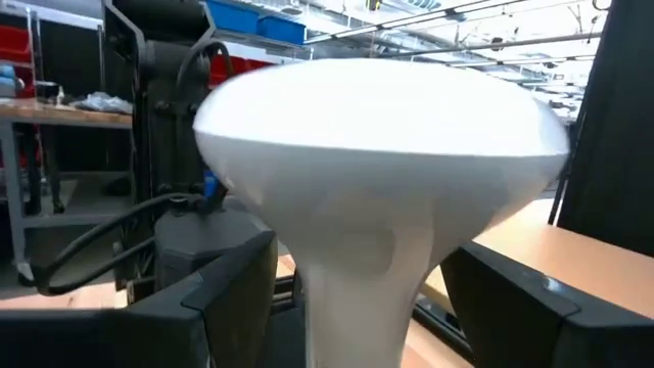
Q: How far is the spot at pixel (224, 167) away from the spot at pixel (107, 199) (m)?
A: 2.644 metres
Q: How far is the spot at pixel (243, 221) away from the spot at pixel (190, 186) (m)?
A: 0.066 metres
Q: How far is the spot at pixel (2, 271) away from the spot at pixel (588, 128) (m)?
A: 2.746 metres
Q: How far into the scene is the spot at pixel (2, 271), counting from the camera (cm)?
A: 175.1 centimetres
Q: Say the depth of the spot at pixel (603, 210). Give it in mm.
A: 1025 millimetres
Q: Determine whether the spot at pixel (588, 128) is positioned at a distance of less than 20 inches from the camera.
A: no
